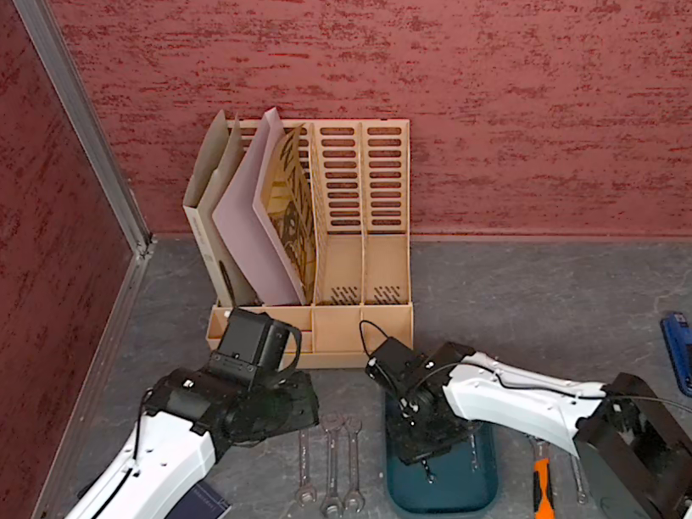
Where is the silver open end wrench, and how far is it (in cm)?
(354, 498), 89.7 cm
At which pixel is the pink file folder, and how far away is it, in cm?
(253, 246), 95.0 cm
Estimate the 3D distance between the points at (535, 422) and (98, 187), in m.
0.93
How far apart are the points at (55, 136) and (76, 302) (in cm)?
27.6
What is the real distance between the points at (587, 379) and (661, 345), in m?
0.16
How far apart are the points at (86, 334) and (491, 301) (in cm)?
72.6
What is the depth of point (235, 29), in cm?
93.1
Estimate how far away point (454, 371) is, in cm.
68.5
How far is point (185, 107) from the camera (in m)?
1.04
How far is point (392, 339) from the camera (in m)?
0.80
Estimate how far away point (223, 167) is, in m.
0.90
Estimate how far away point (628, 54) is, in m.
0.96
